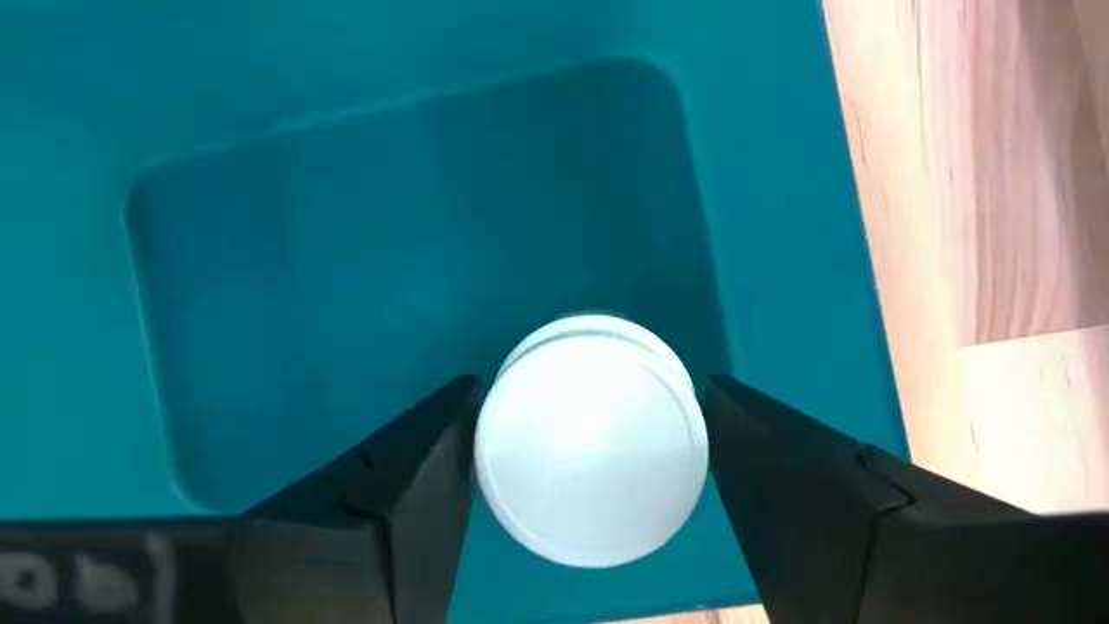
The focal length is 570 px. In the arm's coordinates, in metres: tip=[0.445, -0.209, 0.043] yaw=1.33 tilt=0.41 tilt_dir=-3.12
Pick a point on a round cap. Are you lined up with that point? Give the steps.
Round cap: pixel (591, 448)
Going straight down, the gripper lands at: (606, 403)
Gap right in the image ≈ -0.002 m
Gap up in the image ≈ -0.005 m
Image right, in the arm's axes = (cos(yaw), sin(yaw)) = (cos(1.33), sin(1.33)) = (0.238, 0.971)
Image up, in the arm's axes = (-sin(yaw), cos(yaw)) = (-0.971, 0.238)
Move = gap right × image right + gap up × image up = -0.002 × (0.238, 0.971) + (-0.005) × (-0.971, 0.238) = (0.004, -0.003) m
Target = tip + move = (0.445, -0.209) + (0.004, -0.003) = (0.449, -0.212) m
Length of the move = √(0.004² + (-0.003)²) = 0.005 m
Lined up (within 0.02 m)? 0.005 < 0.02, so yes
